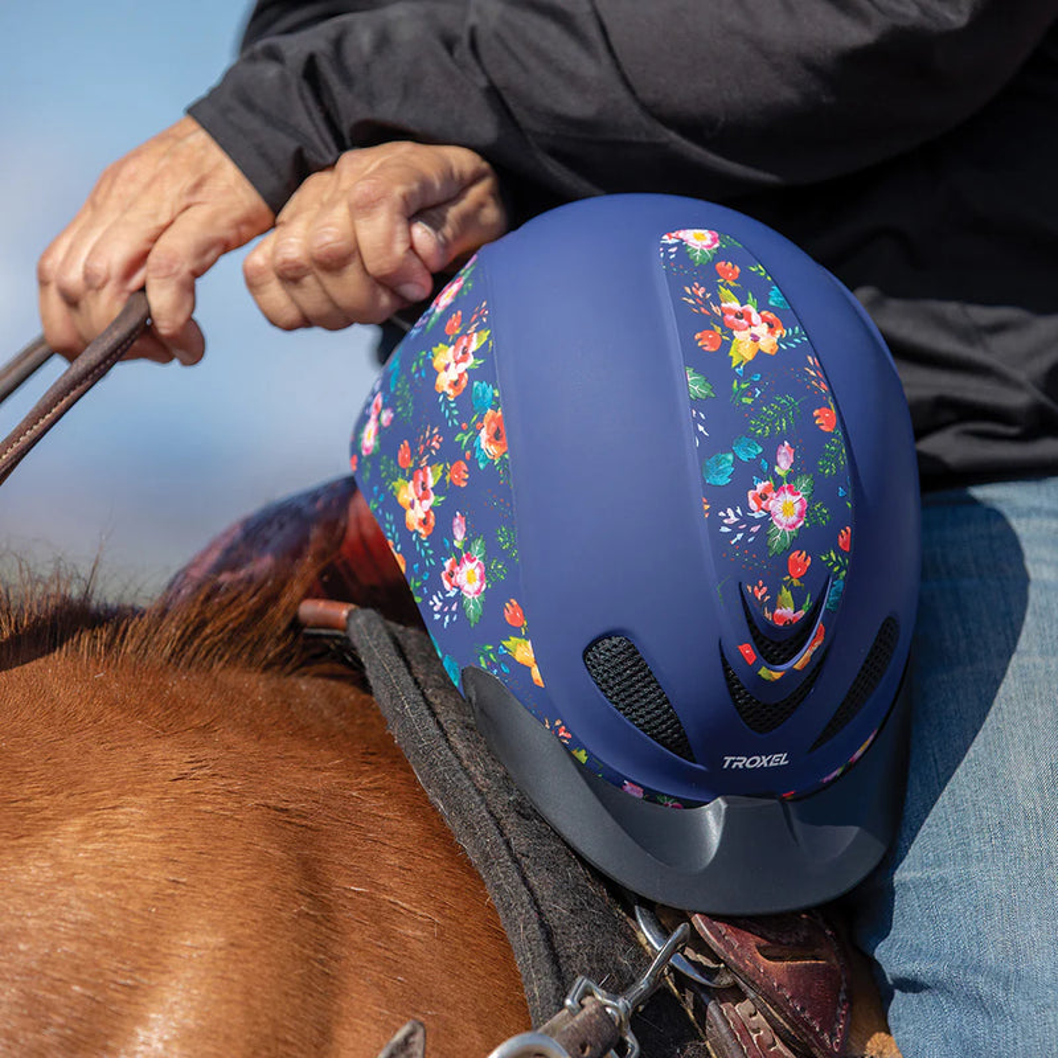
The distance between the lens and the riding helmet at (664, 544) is 59.0 centimetres.
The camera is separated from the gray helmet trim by 61.8 centimetres.
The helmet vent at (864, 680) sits 63.1 centimetres from the camera.
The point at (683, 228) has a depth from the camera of 64.0 centimetres.
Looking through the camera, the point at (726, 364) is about 60.2 centimetres away.
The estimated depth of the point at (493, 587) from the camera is 61.3 centimetres.
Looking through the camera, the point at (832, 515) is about 60.5 centimetres away.
